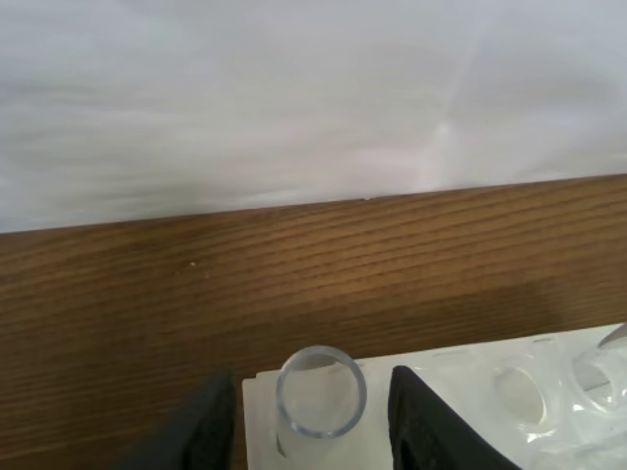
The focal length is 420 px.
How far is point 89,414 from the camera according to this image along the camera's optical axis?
0.635 feet

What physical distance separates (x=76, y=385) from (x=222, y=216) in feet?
0.407

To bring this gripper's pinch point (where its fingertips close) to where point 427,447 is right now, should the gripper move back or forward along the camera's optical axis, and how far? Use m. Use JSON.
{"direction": "back", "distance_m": 0.022}

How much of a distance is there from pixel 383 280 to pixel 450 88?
0.374ft

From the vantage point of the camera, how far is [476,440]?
6.7 centimetres

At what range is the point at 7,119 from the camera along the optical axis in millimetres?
197

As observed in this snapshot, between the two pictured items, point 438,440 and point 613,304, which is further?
point 613,304

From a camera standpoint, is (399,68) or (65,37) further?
(399,68)

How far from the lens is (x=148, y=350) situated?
0.214m

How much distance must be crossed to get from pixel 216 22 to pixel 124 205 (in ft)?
0.419

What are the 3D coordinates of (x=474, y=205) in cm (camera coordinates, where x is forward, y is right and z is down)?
(29.5, 11.2, -2.0)

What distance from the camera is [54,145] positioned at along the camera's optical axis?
21.4 cm

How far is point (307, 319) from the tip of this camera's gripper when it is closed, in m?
0.135

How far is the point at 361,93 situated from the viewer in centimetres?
22.4

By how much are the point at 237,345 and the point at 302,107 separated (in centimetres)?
13.0

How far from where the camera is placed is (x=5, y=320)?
0.717ft

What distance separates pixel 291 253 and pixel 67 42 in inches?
6.03

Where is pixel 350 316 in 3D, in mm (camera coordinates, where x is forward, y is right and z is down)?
(234, 21, 45)

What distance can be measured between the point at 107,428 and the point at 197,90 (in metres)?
0.164

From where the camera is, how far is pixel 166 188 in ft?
0.825

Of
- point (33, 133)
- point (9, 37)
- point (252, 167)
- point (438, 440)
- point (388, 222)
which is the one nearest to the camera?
point (438, 440)

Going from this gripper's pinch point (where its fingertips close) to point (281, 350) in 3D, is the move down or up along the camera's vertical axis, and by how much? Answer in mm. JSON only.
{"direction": "down", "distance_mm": 24}

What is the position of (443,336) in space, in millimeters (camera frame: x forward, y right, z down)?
(231, 71, 55)

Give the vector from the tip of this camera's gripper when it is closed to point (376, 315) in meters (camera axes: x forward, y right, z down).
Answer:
(0.139, 0.036, 0.009)

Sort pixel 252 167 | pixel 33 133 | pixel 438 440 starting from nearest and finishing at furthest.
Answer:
pixel 438 440 → pixel 33 133 → pixel 252 167

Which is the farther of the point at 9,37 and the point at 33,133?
the point at 33,133

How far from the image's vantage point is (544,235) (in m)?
0.282
